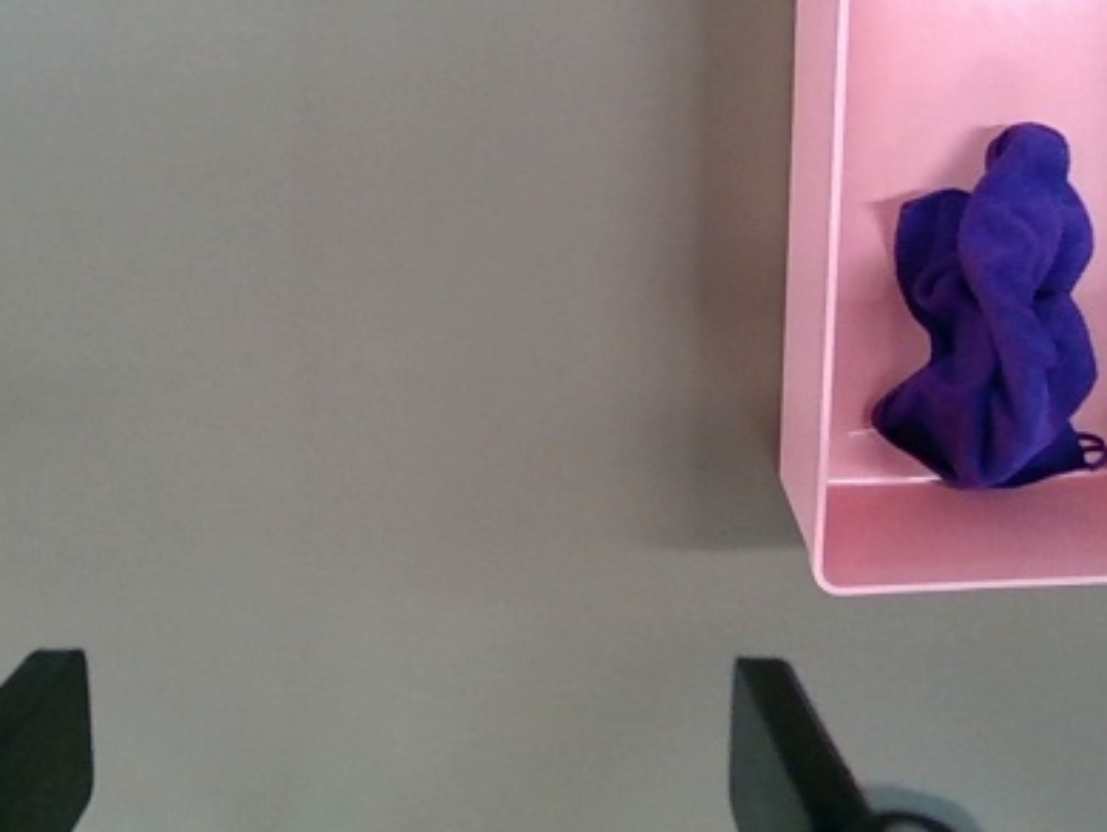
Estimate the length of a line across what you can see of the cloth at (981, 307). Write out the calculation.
Physical size ~ 15.3 cm
Edge pixels: (973, 186), (993, 486)
Size in pixels = sqrt((993 - 973)**2 + (486 - 186)**2) = 301 px
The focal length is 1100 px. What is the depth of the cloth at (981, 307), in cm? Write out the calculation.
Distance from the camera = focal length * physical size / size in pixels = 1100 * 15.3 / 301 = 55.9 cm
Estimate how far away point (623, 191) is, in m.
0.584
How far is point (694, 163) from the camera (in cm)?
58.1
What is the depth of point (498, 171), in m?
0.580
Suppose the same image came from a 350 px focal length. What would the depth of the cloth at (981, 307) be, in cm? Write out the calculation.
Distance from the camera = focal length * physical size / size in pixels = 350 * 15.3 / 301 = 17.8 cm
